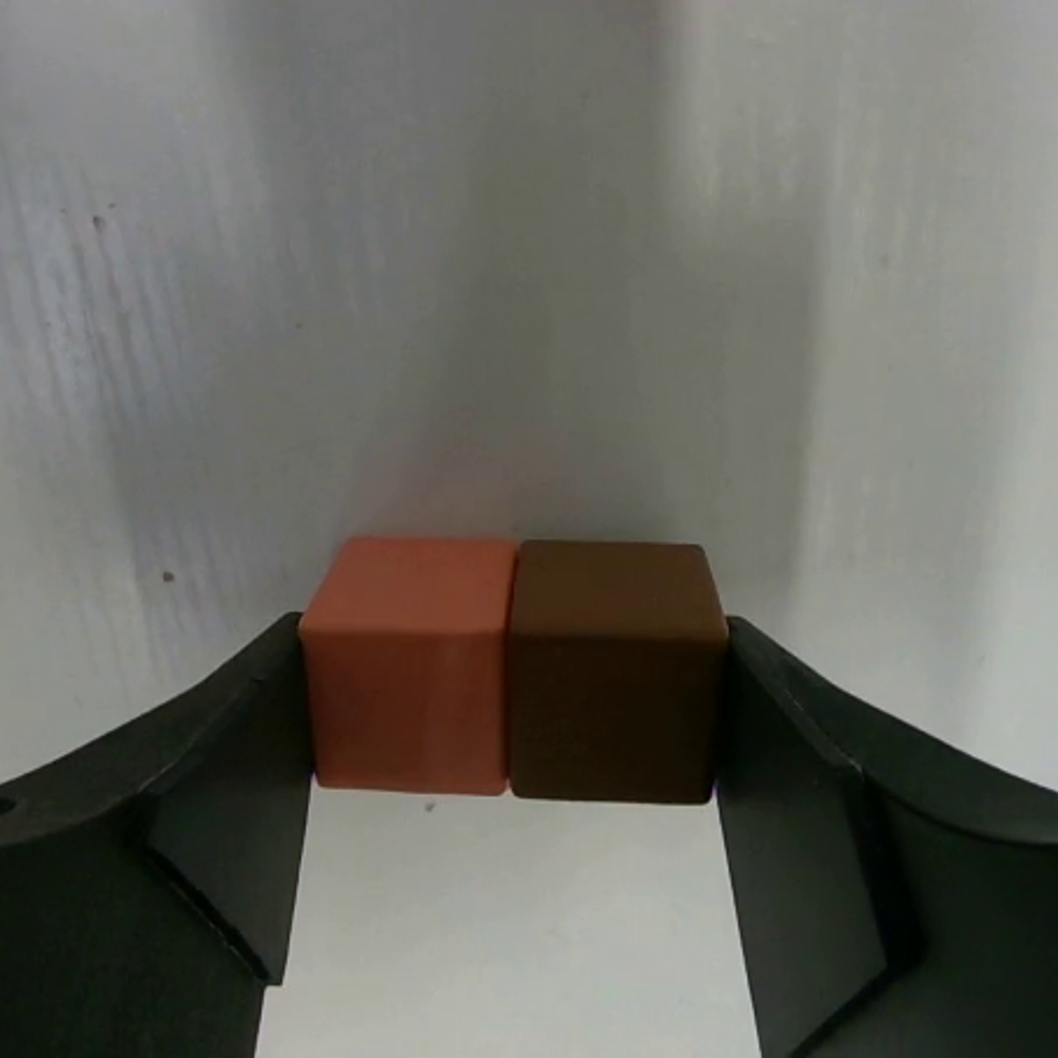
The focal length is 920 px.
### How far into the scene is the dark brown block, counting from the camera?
128mm

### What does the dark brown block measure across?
29mm

